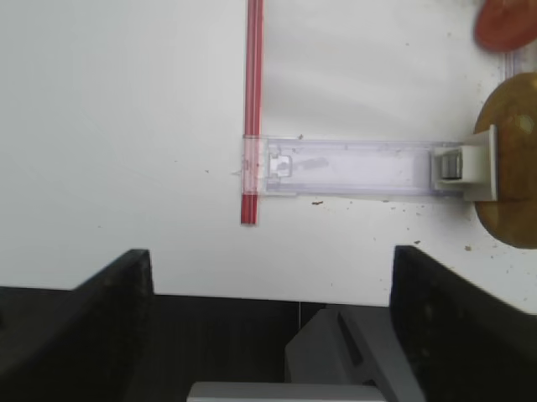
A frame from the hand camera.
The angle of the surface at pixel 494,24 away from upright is 29°.
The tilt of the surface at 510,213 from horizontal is 78°.
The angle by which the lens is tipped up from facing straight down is 3°.
